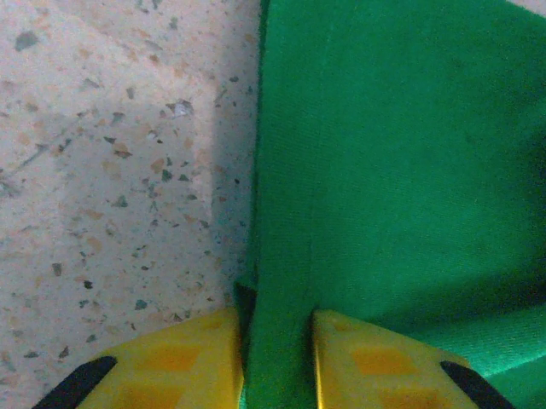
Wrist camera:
Operator: From the camera, how far is the point at (370, 196) in centimeters? Roughly is fine. Just the number.
Robot: 10
Operator: Between the point at (415, 387) and the point at (357, 240), what's closest to the camera?
Robot: point at (415, 387)
Operator: Compute the norm of the vector from the point at (370, 196) to the point at (74, 35). Measure in centimeters. Roughly is fine. Just the number.
Robot: 8
Operator: When you look at this photo, can you tell me which of the two, the point at (74, 35) or the point at (450, 222), is positioned farther away from the camera that took it?
Robot: point at (450, 222)
Operator: In this photo, does the point at (312, 233) lie less than 16cm from the point the shot was taken from?
Robot: Yes.
